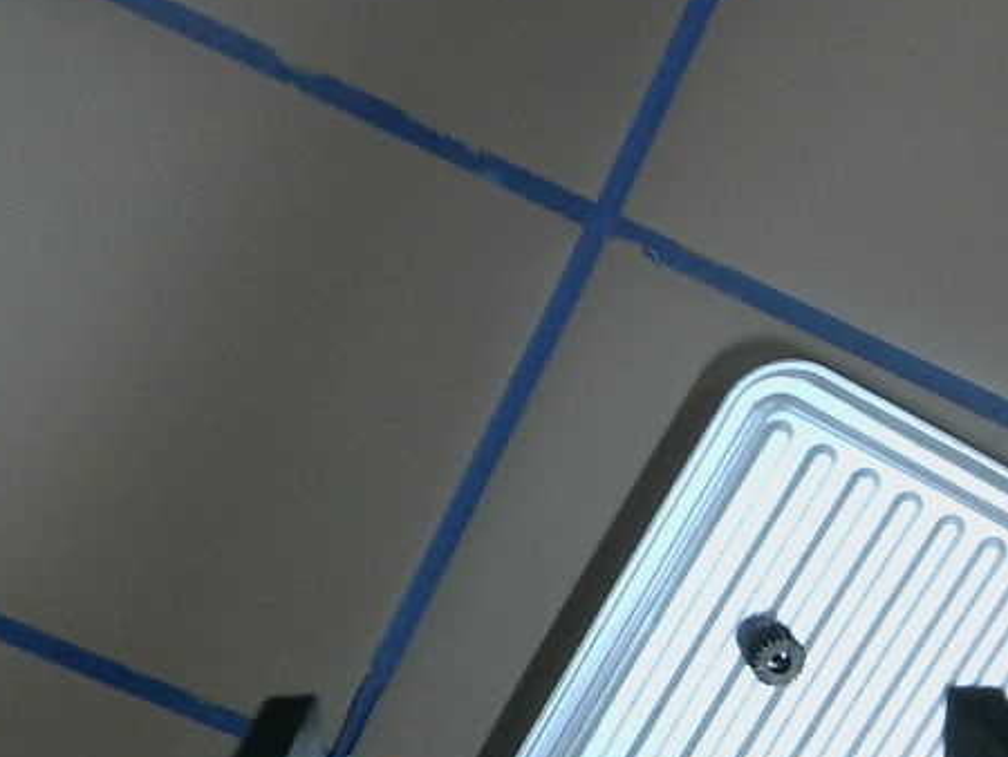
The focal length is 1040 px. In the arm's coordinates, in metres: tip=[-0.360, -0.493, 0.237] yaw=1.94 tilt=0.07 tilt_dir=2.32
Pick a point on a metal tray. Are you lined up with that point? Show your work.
Metal tray: pixel (906, 547)
Spot straight below the gripper: (543, 440)
Error right in the image ≈ 0.142 m
Error up in the image ≈ -0.049 m
Image right, in the arm's axes = (cos(yaw), sin(yaw)) = (cos(1.94), sin(1.94)) = (-0.361, 0.933)
Image up, in the arm's axes = (-sin(yaw), cos(yaw)) = (-0.933, -0.361)
Move = error right × image right + error up × image up = 0.142 × (-0.361, 0.933) + (-0.049) × (-0.933, -0.361) = (-0.006, 0.150) m
New position = tip + move = (-0.360, -0.493) + (-0.006, 0.150) = (-0.366, -0.343) m
Length of the move = √((-0.006)² + 0.150²) = 0.150 m
Lined up (within 0.02 m)? 0.150 ≥ 0.02, so no
